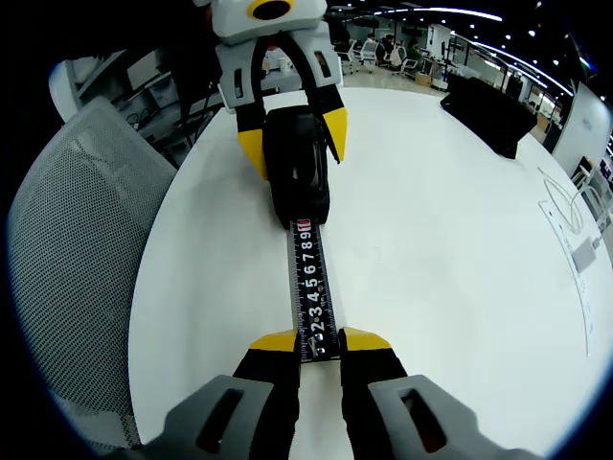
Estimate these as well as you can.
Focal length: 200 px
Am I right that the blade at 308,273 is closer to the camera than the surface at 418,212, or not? yes
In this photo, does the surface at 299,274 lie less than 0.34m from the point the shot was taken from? yes
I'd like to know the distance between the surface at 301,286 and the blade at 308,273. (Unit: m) 0.011m
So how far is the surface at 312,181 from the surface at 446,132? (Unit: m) 0.314m
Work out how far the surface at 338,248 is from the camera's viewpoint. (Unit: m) 0.160m
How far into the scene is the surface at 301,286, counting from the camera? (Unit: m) 0.135m
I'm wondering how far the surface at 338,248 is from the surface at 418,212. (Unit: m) 0.088m
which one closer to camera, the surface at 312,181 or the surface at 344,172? the surface at 312,181
